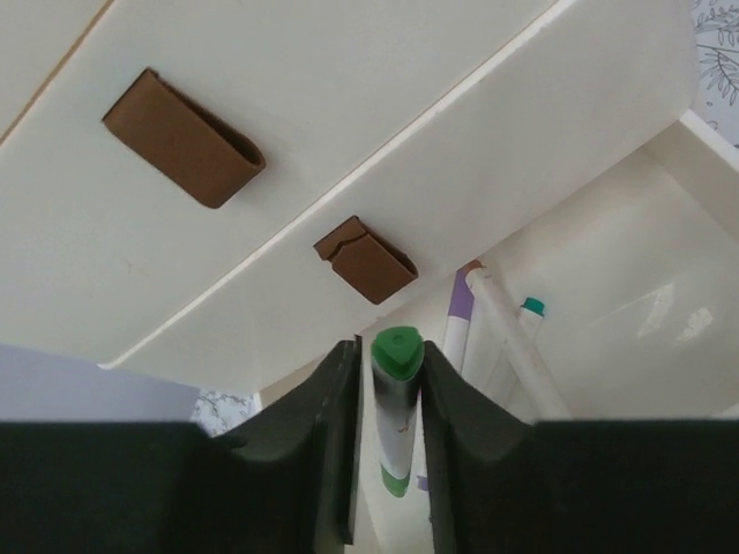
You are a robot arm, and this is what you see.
sideways move needed to align with the drawer seen at (76, 264)?
A. left by 4.0 in B. right by 4.0 in
Answer: A. left by 4.0 in
How far does the hand have to reach forward to get level with the drawer seen at (76, 264)?
Answer: 1.0 in.
how far is the hand from the teal marker seen at (396, 346) at the finger tips
A. 1.6 in B. 1.1 in
Answer: B. 1.1 in
